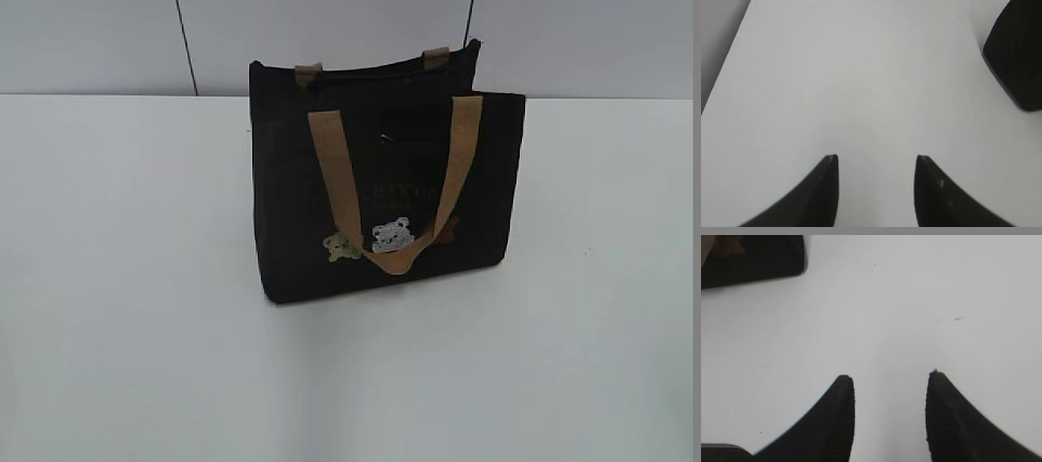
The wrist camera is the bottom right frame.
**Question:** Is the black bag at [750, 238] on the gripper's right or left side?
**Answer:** Left.

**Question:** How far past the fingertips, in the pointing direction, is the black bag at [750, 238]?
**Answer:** ~246 millimeters.

